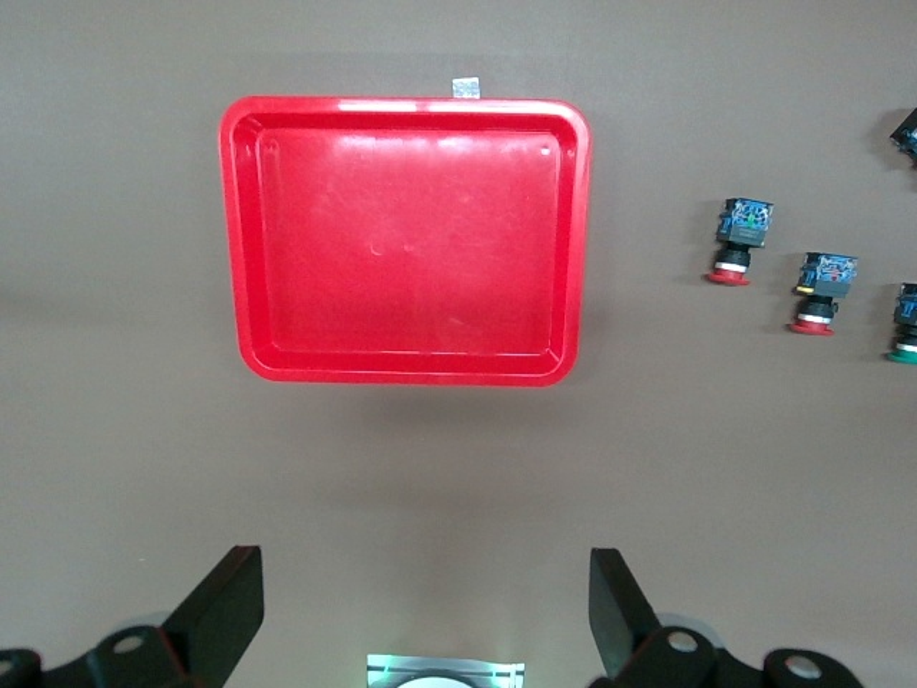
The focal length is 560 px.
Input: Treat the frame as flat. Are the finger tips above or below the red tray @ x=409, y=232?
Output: The finger tips appear below the red tray @ x=409, y=232 in the frame.
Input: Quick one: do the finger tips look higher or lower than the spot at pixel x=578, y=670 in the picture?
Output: In the picture, the finger tips appear higher than the spot at pixel x=578, y=670.
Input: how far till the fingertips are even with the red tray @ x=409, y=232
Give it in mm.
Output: Estimated 386mm.
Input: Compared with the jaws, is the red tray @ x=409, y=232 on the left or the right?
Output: Pretty sure it's left.
